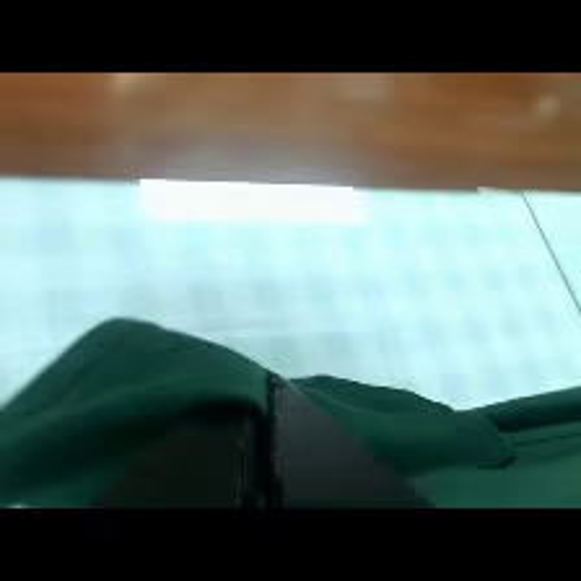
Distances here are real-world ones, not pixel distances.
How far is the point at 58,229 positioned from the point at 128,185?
0.339 feet

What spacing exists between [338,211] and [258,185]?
0.381ft

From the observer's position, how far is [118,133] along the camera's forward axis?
712 mm

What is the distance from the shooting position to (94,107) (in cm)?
69.9

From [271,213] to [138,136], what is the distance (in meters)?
0.183

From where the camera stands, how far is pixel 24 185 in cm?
65.0

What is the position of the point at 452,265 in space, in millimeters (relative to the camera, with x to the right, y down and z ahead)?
(246, -47, 845)

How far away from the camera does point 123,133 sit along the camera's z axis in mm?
716

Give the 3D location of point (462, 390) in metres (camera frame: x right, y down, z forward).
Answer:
(0.236, 0.110, 0.765)

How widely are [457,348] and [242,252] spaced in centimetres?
29.7

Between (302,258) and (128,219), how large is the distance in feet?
0.706

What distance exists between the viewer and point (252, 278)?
0.723m

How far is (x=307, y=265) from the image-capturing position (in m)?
0.766

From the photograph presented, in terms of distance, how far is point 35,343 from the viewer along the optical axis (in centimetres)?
58.1

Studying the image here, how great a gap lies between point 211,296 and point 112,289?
0.109 metres

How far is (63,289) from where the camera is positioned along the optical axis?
618 millimetres

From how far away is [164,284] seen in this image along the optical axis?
26.40 inches

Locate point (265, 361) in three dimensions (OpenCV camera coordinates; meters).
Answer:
(-0.005, 0.067, 0.679)
